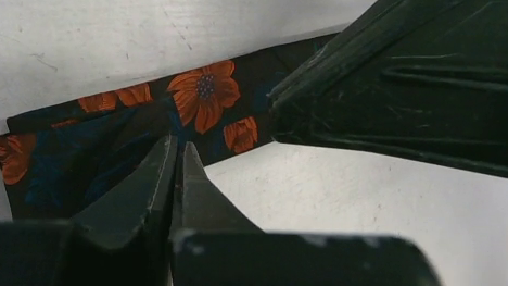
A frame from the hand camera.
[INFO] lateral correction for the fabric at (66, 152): 4 cm left
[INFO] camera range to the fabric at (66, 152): 16 cm
